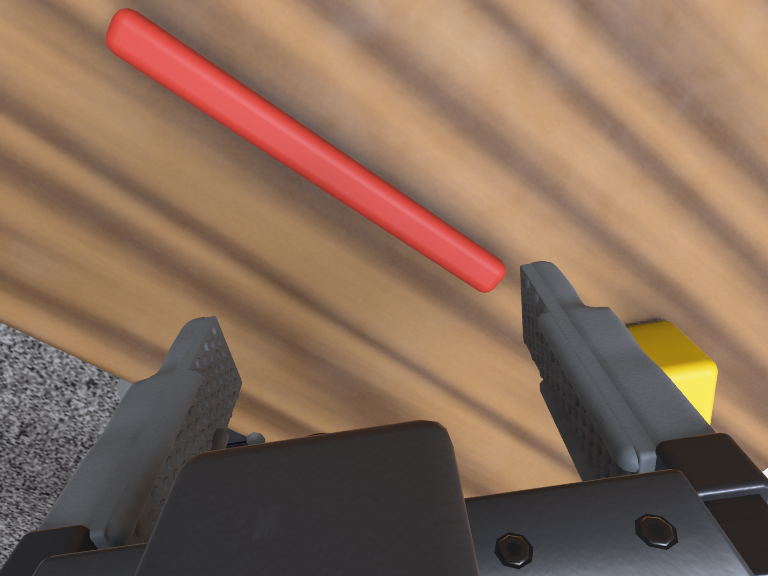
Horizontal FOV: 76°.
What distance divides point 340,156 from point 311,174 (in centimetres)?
1.9

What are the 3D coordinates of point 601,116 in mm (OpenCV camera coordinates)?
(126, -100, 284)

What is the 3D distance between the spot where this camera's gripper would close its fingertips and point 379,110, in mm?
167

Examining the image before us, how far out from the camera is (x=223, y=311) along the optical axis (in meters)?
0.336

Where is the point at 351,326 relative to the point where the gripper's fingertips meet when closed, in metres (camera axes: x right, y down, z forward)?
(-0.019, 0.015, 0.186)

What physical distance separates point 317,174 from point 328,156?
1.2 cm

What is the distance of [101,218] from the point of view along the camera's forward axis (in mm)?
304

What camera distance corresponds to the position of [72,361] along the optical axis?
125.4 cm

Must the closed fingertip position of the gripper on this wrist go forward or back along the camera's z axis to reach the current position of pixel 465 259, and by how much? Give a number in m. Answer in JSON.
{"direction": "forward", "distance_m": 0.145}

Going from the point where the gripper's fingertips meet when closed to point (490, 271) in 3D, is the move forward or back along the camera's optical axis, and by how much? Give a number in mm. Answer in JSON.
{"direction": "forward", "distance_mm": 150}

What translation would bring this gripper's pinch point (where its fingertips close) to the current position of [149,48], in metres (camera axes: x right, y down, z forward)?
(-0.115, -0.133, 0.089)

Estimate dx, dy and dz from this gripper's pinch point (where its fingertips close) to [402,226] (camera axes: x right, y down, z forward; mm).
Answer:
(15, -49, 135)

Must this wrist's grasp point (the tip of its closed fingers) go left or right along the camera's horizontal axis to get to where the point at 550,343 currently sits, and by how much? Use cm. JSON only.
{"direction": "right", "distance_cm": 4.3}

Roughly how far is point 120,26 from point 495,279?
0.246 meters

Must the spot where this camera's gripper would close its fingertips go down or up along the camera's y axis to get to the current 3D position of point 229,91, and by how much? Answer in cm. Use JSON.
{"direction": "up", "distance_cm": 11.6}

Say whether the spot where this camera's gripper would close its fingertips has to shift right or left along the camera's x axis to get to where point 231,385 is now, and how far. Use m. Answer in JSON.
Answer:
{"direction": "left", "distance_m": 0.045}

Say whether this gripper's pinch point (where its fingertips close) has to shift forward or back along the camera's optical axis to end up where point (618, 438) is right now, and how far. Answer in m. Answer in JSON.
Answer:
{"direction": "back", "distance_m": 0.070}

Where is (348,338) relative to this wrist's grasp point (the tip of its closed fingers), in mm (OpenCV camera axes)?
(-22, 23, 190)

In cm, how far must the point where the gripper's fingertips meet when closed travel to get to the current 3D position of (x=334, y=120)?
16.7

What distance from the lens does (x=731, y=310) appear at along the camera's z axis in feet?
1.134
